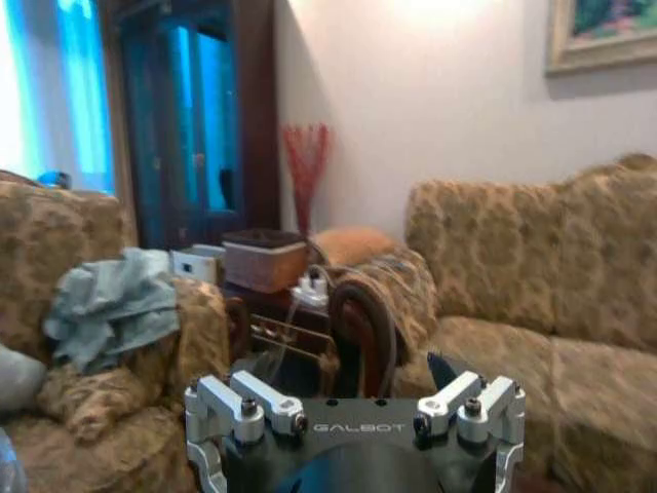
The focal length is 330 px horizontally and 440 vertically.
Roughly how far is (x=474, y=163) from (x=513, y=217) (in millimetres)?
434

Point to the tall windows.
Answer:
[86,103]

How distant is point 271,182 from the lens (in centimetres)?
268.0

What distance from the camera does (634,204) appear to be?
1.398 metres

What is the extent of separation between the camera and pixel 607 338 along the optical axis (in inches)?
55.54

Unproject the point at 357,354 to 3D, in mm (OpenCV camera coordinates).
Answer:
(115, 343, 1484)

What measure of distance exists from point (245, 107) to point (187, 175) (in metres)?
0.789

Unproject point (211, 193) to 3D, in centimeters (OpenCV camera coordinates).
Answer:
(-94.7, -34.4, 263.7)

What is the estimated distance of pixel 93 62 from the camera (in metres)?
3.048

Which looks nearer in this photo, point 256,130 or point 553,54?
point 553,54

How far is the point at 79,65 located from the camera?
2.966 meters

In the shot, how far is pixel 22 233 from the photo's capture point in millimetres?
1264

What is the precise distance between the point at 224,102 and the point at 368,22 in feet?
3.631

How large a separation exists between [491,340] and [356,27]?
5.666 ft

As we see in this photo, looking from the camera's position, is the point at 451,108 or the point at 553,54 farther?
the point at 451,108

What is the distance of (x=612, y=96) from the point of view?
5.309 ft

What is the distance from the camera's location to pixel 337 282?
4.870ft

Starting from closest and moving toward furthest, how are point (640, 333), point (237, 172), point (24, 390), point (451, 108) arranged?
point (24, 390), point (640, 333), point (451, 108), point (237, 172)
